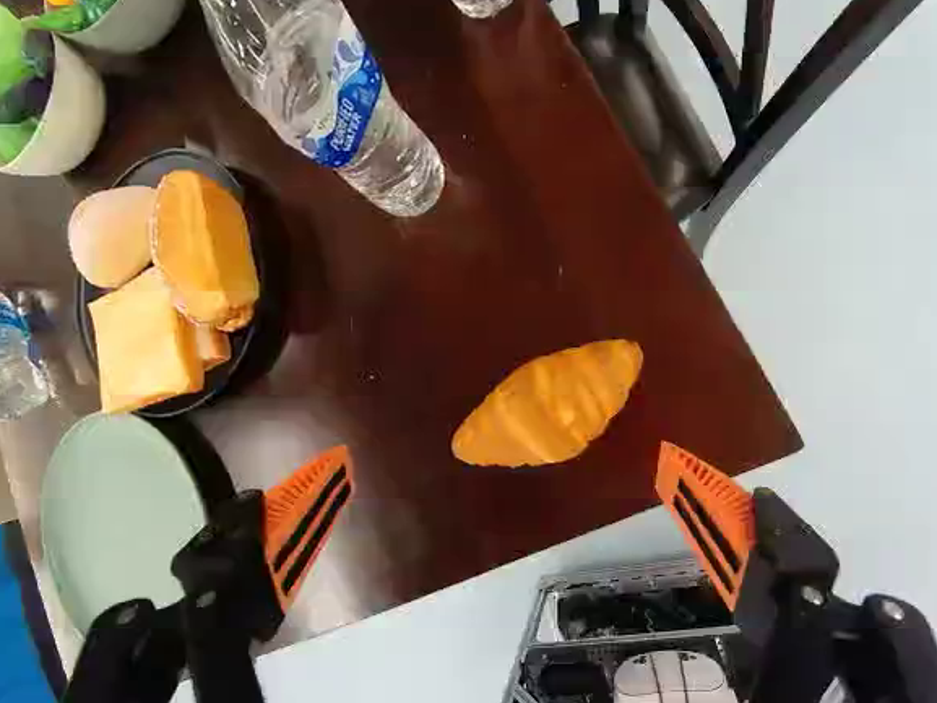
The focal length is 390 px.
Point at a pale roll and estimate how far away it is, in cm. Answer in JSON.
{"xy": [112, 234], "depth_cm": 34.6}
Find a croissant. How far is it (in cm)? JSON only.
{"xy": [549, 406], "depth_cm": 24.4}
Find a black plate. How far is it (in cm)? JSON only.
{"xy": [174, 403], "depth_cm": 36.7}
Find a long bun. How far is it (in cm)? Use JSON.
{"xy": [205, 245], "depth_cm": 31.1}
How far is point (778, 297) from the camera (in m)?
0.89
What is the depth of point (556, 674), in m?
0.69
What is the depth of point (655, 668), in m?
0.60
